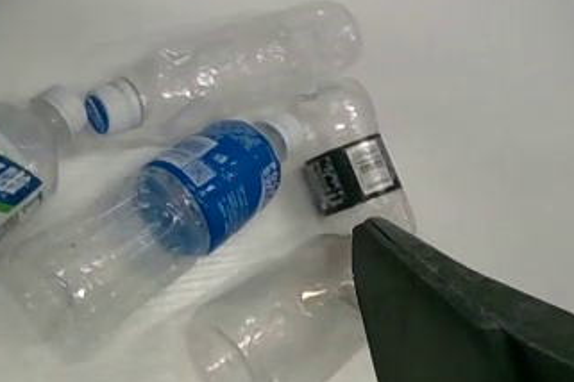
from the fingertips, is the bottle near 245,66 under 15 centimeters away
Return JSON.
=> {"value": false}
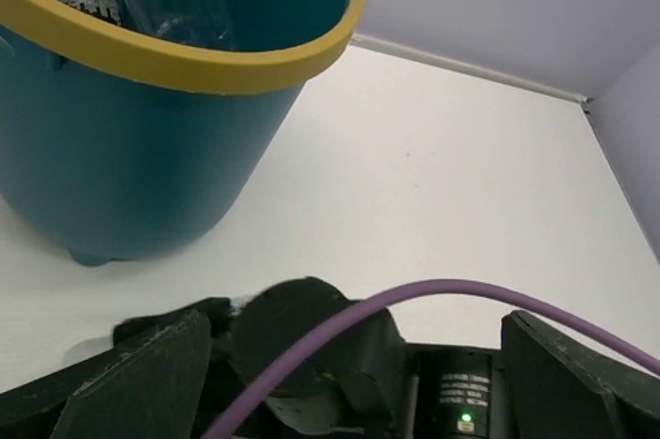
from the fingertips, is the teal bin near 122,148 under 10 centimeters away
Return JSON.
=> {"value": false}
